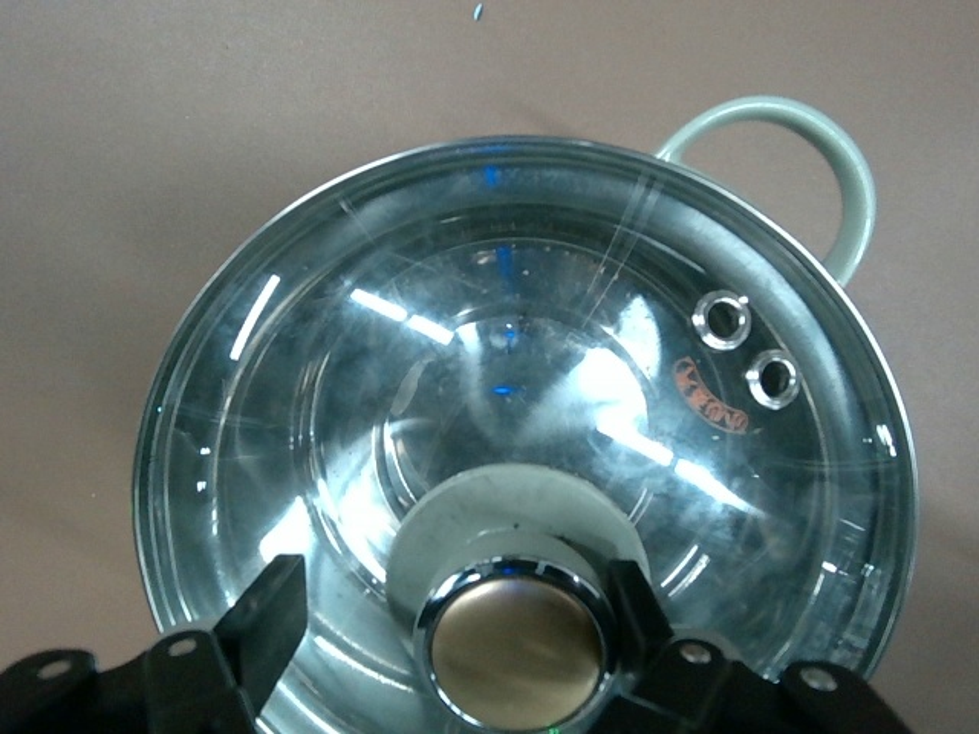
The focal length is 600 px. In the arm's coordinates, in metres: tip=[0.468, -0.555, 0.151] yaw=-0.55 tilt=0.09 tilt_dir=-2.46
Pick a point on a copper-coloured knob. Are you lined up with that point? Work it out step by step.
Copper-coloured knob: at (517, 655)
Going straight down, the gripper lands at: (457, 597)
Gap right in the image ≈ 0.017 m
Gap up in the image ≈ 0.005 m (as if seen from straight overhead; perspective puts the point's pixel below the landing spot)
Image right, in the arm's axes = (cos(yaw), sin(yaw)) = (cos(-0.55), sin(-0.55)) = (0.853, -0.523)
Image up, in the arm's axes = (-sin(yaw), cos(yaw)) = (0.523, 0.853)
Move = gap right × image right + gap up × image up = 0.017 × (0.853, -0.523) + 0.005 × (0.523, 0.853) = (0.017, -0.005) m
Goal = tip + move = (0.468, -0.555) + (0.017, -0.005) = (0.485, -0.560) m
Length of the move = √(0.017² + (-0.005)²) = 0.018 m
Lined up (within 0.02 m)? 0.018 < 0.02, so yes
